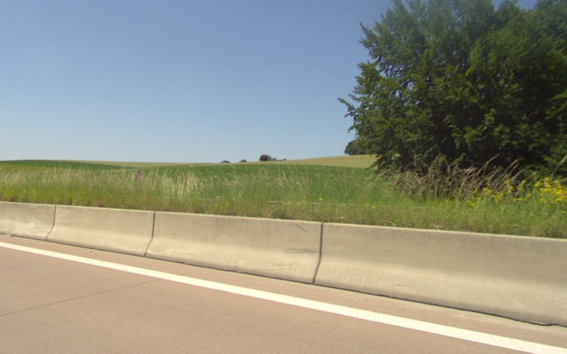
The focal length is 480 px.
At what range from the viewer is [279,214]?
308 inches

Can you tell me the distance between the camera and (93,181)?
36.9ft

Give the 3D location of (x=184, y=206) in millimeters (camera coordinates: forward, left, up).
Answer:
(8744, 1843, -542)

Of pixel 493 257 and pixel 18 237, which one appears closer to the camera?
pixel 493 257

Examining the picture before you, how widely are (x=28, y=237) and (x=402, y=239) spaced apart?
894 cm

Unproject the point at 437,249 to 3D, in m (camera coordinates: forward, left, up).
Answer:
(5.98, -1.77, -0.83)

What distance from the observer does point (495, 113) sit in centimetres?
3667

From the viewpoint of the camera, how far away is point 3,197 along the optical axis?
12.6 m

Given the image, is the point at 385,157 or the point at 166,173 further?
the point at 385,157

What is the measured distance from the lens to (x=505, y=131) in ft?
114

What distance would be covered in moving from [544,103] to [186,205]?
35292mm

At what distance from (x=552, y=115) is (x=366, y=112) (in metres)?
12.7

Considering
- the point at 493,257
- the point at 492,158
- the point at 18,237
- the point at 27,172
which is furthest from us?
the point at 492,158

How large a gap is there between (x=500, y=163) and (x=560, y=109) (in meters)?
5.16

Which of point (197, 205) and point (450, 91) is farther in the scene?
point (450, 91)

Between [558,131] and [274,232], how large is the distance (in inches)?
1409

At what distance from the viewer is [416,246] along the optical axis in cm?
608

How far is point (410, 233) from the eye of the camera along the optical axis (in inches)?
242

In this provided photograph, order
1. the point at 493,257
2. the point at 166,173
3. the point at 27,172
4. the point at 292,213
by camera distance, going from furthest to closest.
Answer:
the point at 27,172 → the point at 166,173 → the point at 292,213 → the point at 493,257

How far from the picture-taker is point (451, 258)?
5.86 meters

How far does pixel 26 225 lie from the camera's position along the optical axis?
11175 mm

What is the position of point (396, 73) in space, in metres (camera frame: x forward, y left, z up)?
(40.98, -9.04, 8.25)

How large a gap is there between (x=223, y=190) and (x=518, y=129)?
30.1 meters
